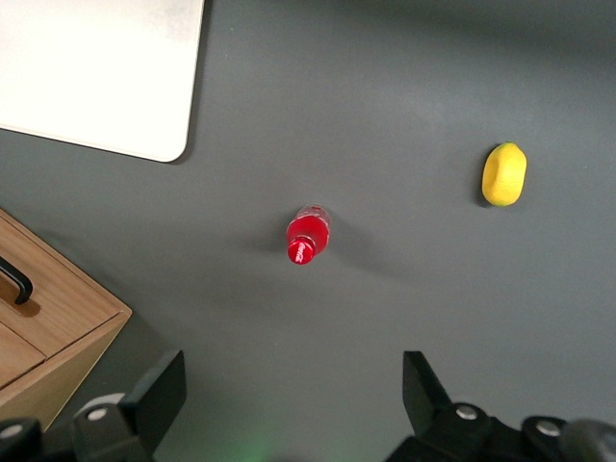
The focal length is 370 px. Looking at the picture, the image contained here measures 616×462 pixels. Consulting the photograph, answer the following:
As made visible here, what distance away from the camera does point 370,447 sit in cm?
64.3

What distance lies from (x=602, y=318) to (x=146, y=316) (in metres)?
0.73

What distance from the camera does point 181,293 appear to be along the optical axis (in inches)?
24.01

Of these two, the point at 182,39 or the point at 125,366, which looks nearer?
the point at 182,39

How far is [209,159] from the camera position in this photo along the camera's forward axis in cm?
56.1

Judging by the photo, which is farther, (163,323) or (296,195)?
(163,323)

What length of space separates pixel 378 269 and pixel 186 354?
0.36 metres

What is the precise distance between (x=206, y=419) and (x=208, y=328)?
17.6cm

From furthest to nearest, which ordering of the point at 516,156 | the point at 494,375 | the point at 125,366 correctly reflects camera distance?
1. the point at 125,366
2. the point at 494,375
3. the point at 516,156

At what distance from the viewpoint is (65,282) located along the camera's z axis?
56.9 centimetres

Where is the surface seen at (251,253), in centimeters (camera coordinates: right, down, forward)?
(-9.6, 3.5, 58.6)

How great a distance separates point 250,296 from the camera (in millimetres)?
602

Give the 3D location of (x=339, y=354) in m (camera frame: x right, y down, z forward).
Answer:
(0.044, 0.203, 0.611)

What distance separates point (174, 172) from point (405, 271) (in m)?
0.39

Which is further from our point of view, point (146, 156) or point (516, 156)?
point (146, 156)

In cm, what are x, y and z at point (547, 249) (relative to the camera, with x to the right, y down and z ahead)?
(35.1, 2.8, 55.1)

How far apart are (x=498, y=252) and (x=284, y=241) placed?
0.33m

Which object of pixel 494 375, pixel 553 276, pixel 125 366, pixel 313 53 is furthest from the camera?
pixel 125 366

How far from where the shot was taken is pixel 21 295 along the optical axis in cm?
47.8

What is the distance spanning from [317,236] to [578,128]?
408 millimetres

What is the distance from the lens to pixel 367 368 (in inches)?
24.10

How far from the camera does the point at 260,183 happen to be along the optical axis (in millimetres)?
563

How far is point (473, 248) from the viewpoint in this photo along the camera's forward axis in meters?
0.56
